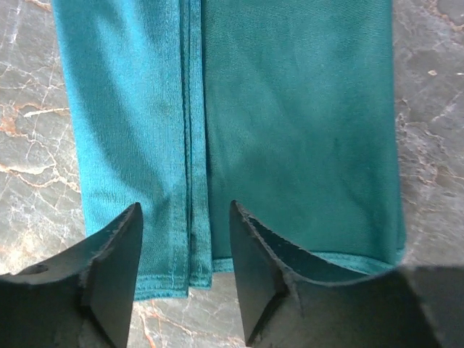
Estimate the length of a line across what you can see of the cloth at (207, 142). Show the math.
Actual size ≈ 16.5 cm
Endpoints: (77, 151), (393, 131)
Size in pixels = √((393 − 77)² + (151 − 131)²) = 317 px
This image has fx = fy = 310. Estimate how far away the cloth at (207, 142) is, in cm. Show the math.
Distance from the camera = focal length × actual size / size in pixels = 310 × 16.5 / 317 = 16.1 cm
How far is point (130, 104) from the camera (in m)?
0.167
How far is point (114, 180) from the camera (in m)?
0.172
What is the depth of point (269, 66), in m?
0.158
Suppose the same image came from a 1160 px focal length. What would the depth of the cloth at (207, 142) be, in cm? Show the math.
Distance from the camera = focal length × actual size / size in pixels = 1160 × 16.5 / 317 = 60.4 cm
